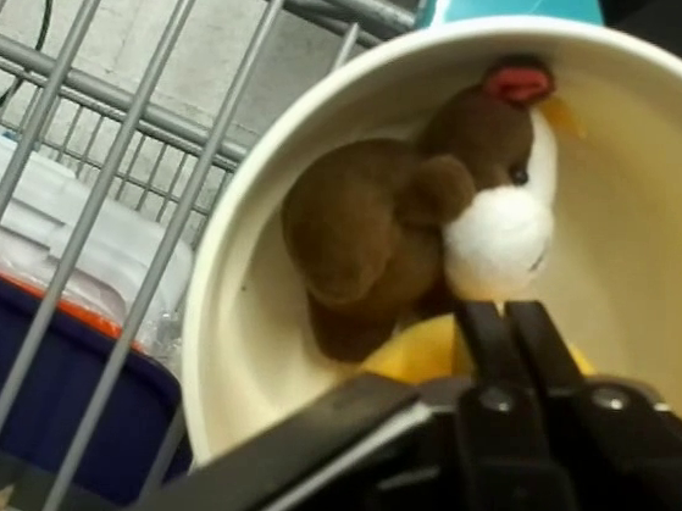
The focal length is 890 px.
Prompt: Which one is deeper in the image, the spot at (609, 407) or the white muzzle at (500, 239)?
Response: The white muzzle at (500, 239)

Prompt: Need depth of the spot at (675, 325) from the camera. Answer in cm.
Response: 19.4 cm

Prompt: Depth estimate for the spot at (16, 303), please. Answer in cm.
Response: 57.1 cm

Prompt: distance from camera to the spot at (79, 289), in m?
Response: 0.605 m

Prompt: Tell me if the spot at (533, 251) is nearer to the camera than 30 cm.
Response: Yes

